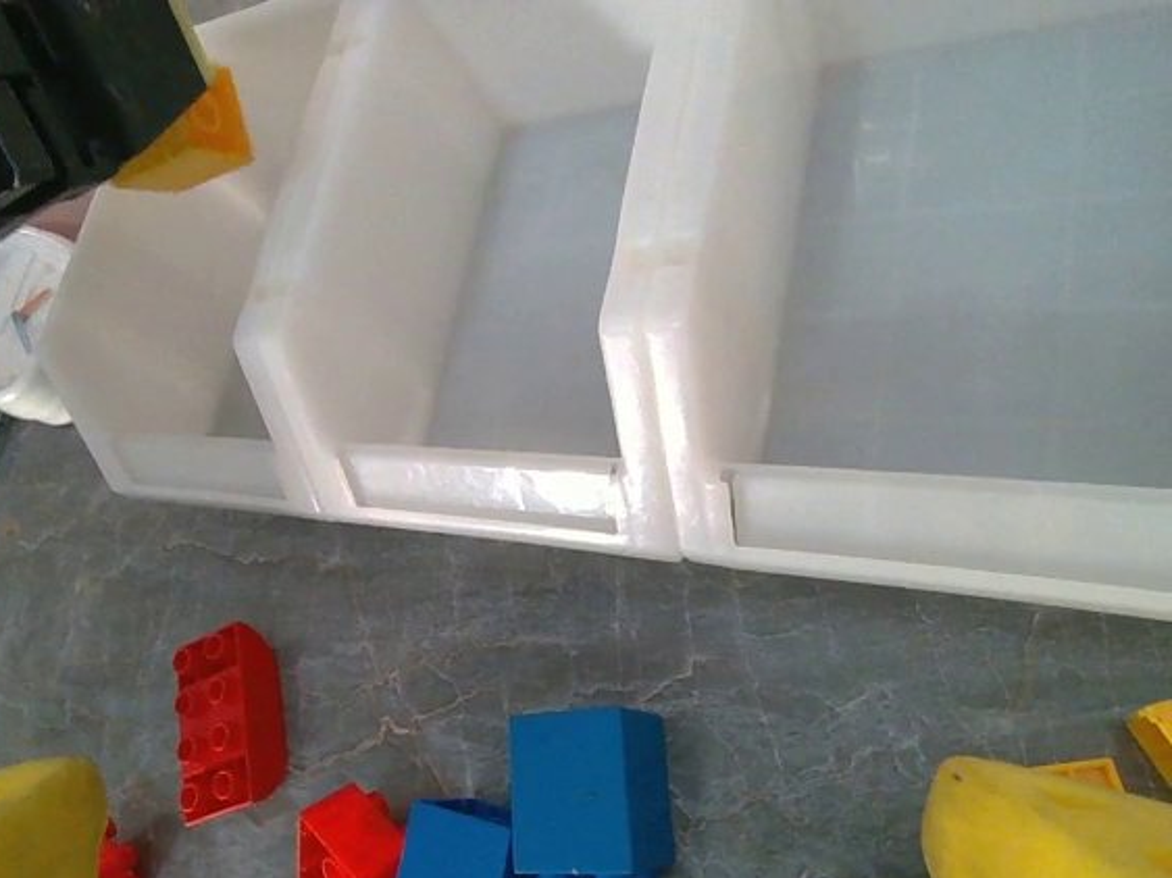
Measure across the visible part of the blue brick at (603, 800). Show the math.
Real span ≈ 4.1 cm
Endpoints: (512, 805), (668, 798)
Span in the image = √((668 - 512)² + (805 - 798)²) = 156 px
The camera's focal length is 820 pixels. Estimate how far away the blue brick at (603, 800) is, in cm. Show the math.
Distance from the camera = focal length × real span / span in the image = 820 × 4.1 / 156 = 21.6 cm
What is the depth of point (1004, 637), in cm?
19.3
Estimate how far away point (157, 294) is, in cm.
33.0
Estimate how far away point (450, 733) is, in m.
0.26
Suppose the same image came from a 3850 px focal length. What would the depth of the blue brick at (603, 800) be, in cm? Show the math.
Distance from the camera = focal length × real span / span in the image = 3850 × 4.1 / 156 = 101.2 cm
